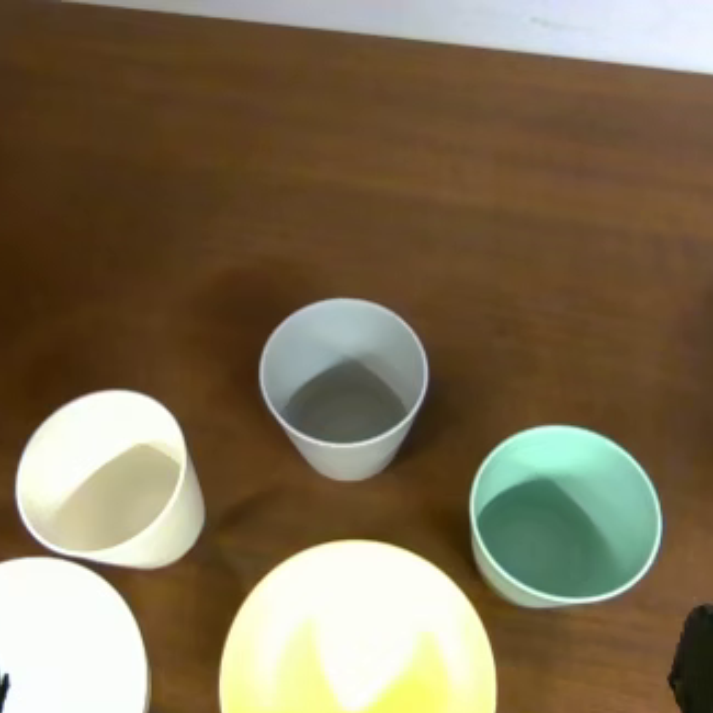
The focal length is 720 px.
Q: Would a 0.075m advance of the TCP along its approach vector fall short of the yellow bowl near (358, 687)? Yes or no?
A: yes
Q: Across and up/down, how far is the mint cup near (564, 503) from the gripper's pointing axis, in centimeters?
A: 11.5cm to the right, 14.0cm down
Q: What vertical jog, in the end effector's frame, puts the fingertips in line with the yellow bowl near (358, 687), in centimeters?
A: 21.0cm down
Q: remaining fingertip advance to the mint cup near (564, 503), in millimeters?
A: approx. 237mm
